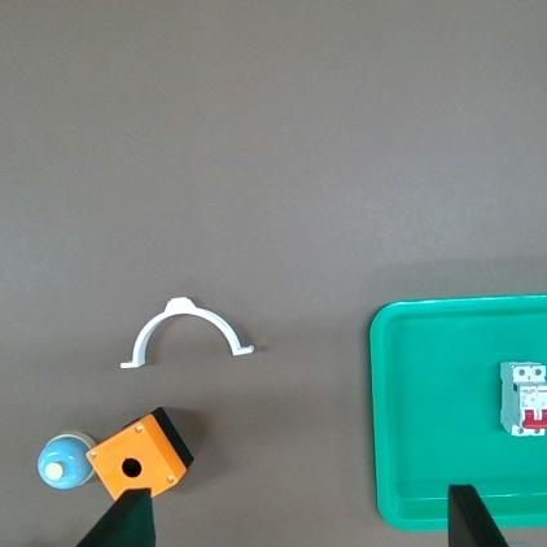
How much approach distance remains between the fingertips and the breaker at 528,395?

345 millimetres

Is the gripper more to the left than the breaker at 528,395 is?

Yes

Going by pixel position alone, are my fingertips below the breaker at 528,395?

Yes

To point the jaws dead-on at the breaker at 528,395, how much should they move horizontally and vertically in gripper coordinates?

215 millimetres right, 66 millimetres down

